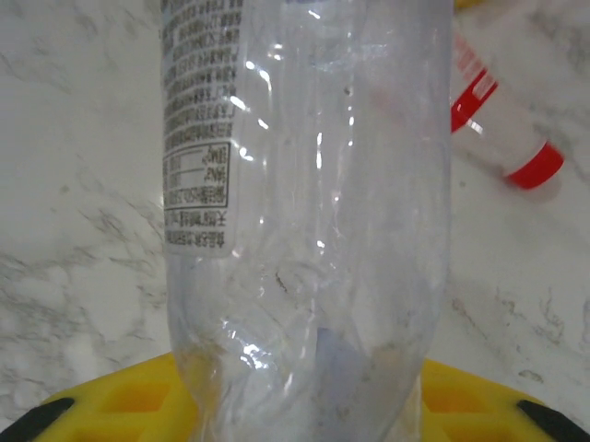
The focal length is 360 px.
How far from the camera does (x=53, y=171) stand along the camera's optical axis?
0.262 metres

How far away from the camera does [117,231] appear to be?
250mm

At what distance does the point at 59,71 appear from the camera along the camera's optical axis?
0.918 feet

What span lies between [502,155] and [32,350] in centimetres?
32.6

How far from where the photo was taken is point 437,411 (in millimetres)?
70

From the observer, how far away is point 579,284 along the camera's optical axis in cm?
23.1

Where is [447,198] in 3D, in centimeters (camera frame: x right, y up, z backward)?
(10.1, 1.7, -23.8)

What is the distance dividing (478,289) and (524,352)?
45 mm

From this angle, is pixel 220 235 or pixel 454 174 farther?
pixel 454 174

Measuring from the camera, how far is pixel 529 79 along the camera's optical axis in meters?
0.262

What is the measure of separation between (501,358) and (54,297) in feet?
0.960

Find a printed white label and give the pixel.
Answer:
(200, 175)

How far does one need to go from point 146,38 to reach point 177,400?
298 mm

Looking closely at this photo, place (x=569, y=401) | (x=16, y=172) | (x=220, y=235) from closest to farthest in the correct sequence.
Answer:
(x=220, y=235), (x=569, y=401), (x=16, y=172)

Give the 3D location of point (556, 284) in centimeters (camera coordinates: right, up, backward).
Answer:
(16.8, -3.9, -23.1)

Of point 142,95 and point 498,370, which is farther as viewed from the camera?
point 142,95

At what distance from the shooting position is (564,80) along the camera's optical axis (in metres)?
0.261

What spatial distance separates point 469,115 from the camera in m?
0.218
